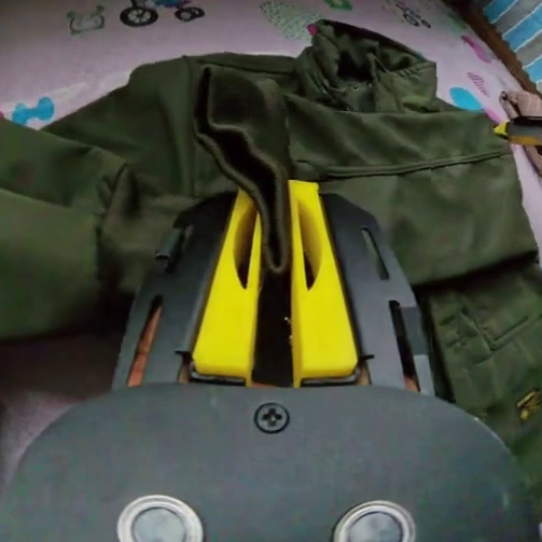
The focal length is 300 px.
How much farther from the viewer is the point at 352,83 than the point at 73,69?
Around 89 mm
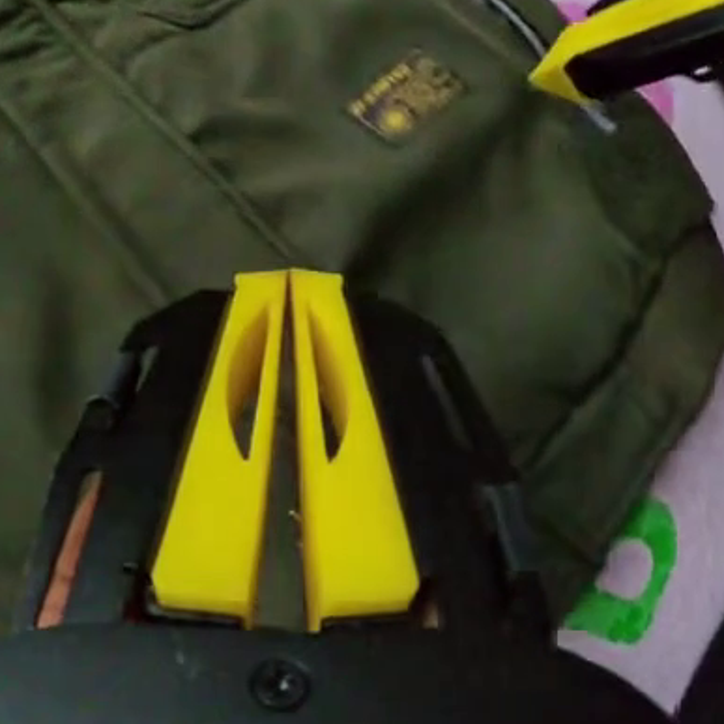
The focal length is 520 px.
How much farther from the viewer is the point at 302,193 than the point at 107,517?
Around 136 mm
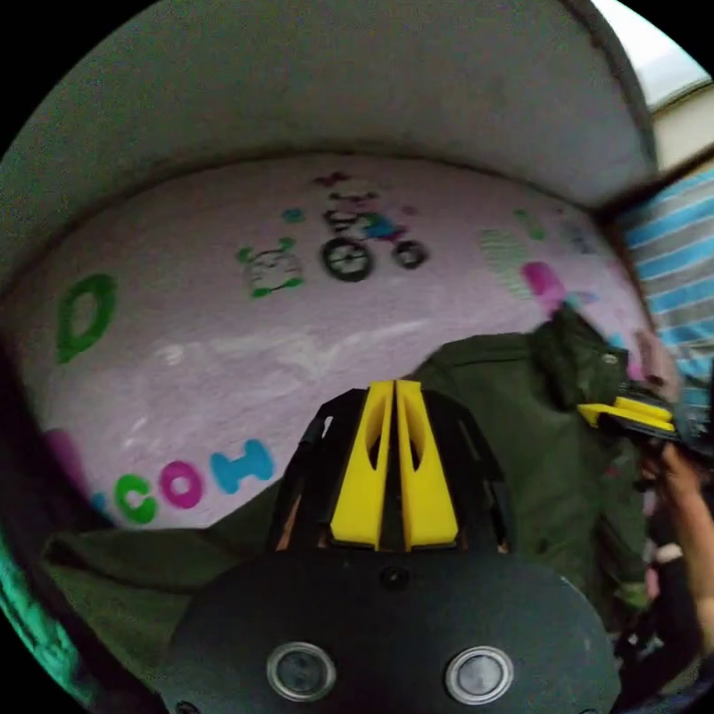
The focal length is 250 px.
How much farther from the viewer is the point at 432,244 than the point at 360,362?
Around 67 mm
